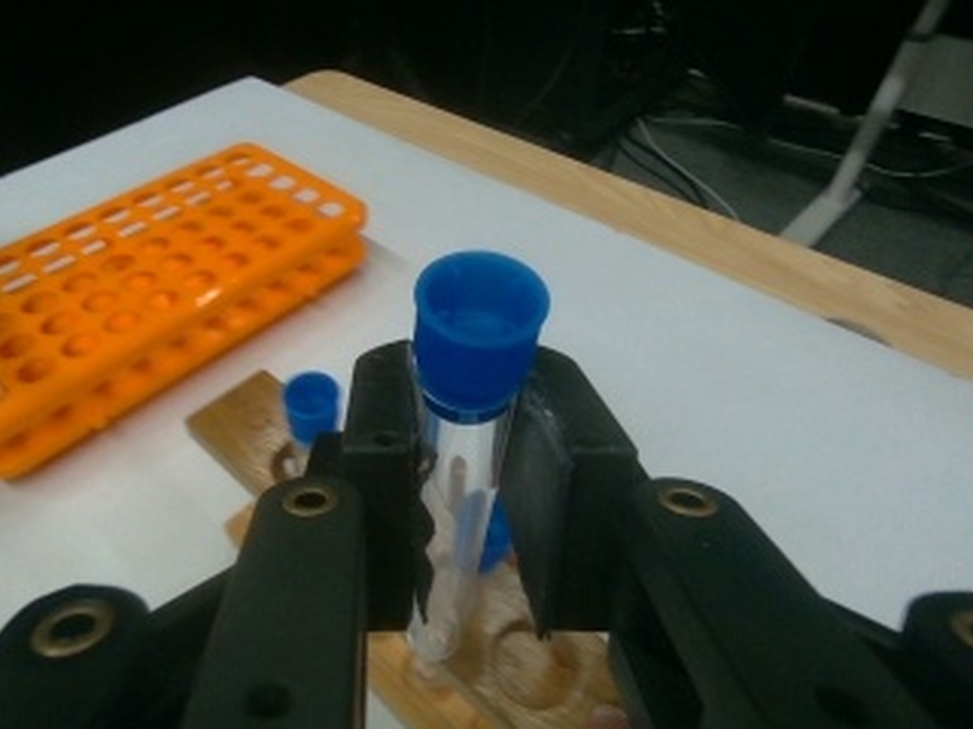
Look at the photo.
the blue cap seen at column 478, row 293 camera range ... 0.07m.
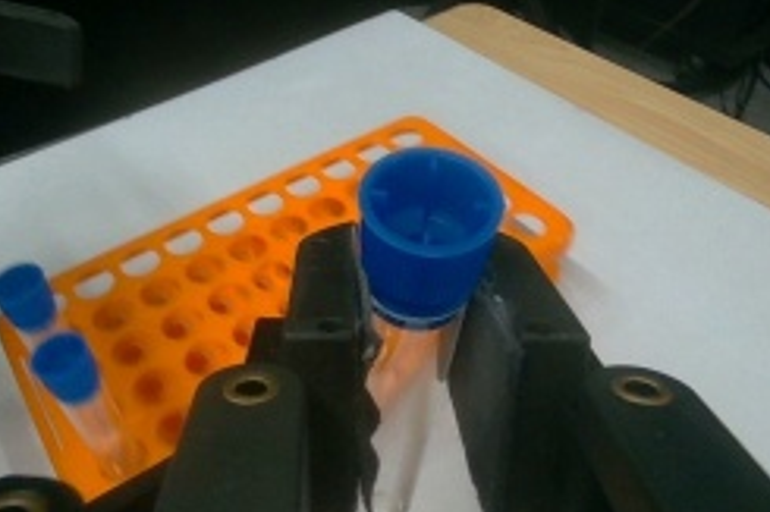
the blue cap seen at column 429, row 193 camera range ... 0.08m.
